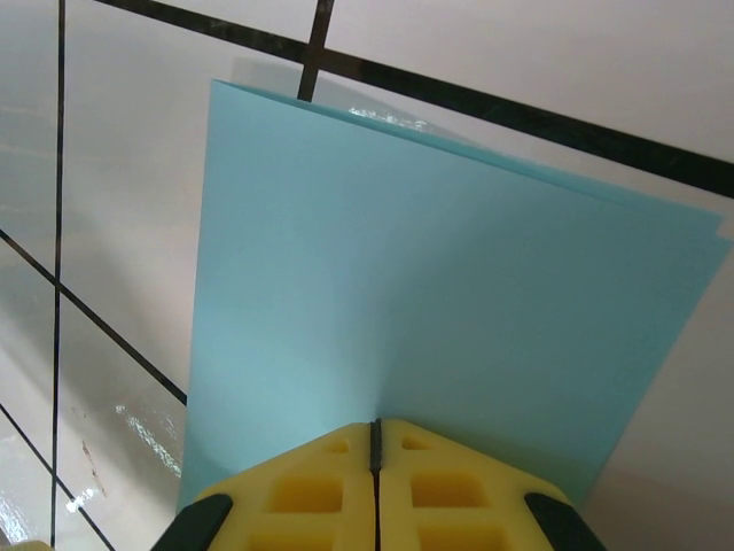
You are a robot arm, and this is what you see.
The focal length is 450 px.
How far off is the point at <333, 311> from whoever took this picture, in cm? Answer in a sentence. In camera coordinates, the point at <333, 311> has a depth of 9.7 centimetres.
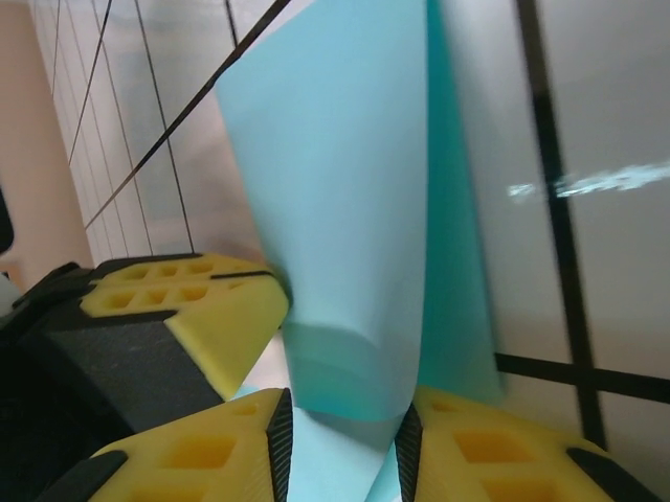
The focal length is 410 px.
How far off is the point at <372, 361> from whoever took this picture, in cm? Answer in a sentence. In camera coordinates, the point at <372, 361> has a depth of 11.5 centimetres.
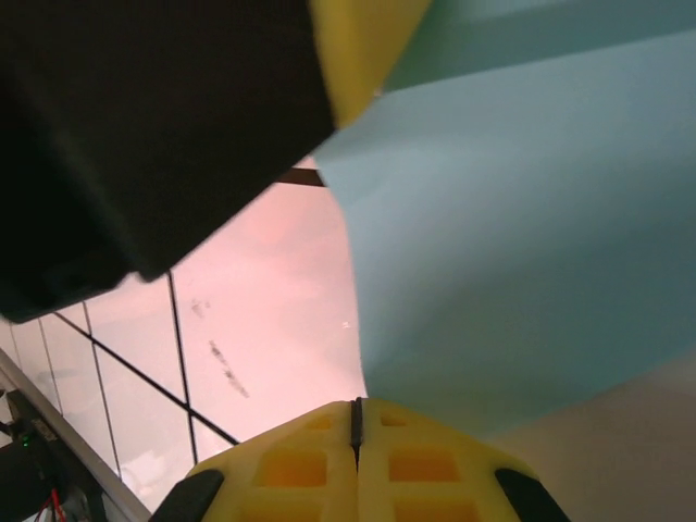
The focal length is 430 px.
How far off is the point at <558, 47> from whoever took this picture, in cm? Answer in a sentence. In camera coordinates, the point at <558, 47> has a depth of 6.4 centimetres.
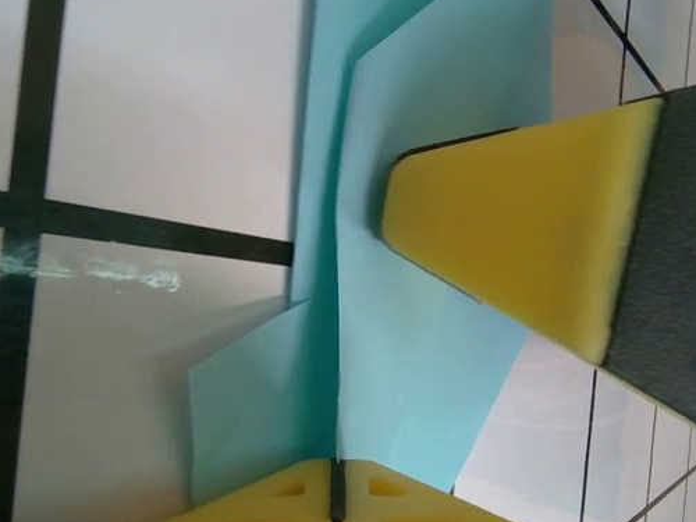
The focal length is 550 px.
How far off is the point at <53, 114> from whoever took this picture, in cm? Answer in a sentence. In camera coordinates, the point at <53, 114> has a depth of 6.3 centimetres.
